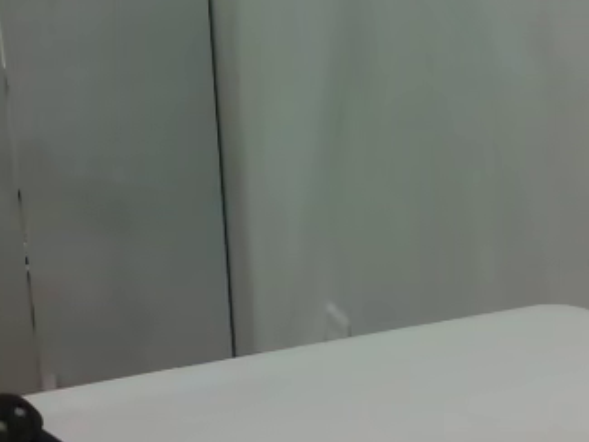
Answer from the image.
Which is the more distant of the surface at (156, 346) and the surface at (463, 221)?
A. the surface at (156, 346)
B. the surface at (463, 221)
A
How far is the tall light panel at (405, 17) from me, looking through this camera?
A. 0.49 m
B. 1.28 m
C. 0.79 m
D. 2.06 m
B
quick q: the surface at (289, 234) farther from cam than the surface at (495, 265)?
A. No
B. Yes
B
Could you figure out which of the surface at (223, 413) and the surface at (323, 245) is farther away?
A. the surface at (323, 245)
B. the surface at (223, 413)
A
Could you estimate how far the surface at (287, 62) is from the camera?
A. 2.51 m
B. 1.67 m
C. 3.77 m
B
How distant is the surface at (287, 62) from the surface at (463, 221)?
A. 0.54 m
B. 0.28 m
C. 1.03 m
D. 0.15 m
A
